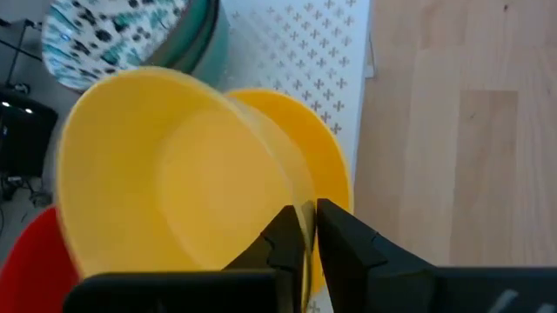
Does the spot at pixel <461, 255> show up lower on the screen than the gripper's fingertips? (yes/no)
Yes.

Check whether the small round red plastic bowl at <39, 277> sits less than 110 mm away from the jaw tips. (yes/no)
No.

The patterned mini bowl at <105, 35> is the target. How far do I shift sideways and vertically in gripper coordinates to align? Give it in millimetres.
142 mm to the left, then 72 mm up.

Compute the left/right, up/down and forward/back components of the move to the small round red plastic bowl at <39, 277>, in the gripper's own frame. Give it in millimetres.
176 mm to the left, then 86 mm down, then 55 mm forward.

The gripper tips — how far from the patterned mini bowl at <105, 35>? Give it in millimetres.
About 207 mm.

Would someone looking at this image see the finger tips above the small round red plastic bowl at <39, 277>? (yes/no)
Yes.

